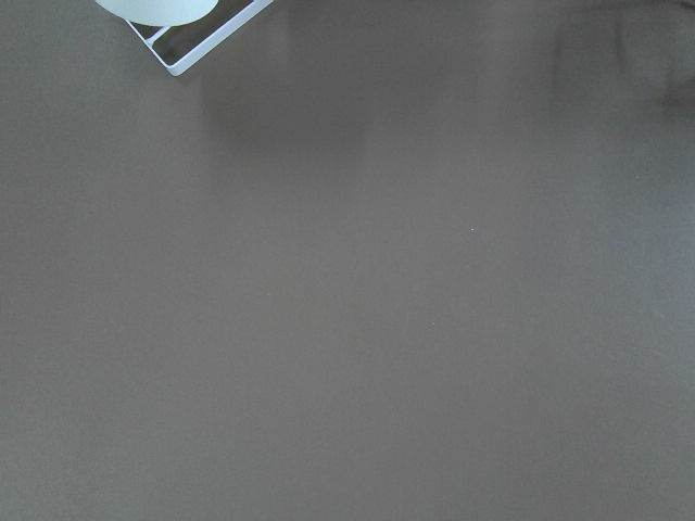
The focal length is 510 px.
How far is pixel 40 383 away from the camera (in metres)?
0.34

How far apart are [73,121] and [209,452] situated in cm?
25.0

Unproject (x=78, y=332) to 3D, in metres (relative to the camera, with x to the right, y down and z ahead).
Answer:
(-0.185, 0.048, 0.347)

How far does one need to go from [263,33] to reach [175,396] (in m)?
0.26

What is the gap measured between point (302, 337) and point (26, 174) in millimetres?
224

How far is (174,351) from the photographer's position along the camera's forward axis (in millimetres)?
349

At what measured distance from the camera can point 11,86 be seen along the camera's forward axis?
35.4cm

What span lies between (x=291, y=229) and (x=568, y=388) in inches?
8.89

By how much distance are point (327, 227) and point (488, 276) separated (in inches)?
4.70

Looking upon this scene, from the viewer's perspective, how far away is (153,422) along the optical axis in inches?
13.60

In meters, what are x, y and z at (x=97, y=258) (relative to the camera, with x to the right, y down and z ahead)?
(-0.174, -0.003, 0.350)

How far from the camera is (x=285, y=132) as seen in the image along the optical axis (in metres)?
0.36

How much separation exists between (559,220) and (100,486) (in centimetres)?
36.9

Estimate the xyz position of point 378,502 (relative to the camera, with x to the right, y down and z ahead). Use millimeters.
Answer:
(21, 164, 348)

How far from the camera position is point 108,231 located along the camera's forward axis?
35.1 centimetres

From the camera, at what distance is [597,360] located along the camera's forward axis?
359 millimetres

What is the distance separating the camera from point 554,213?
36.4cm

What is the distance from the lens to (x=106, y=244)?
35.1 centimetres
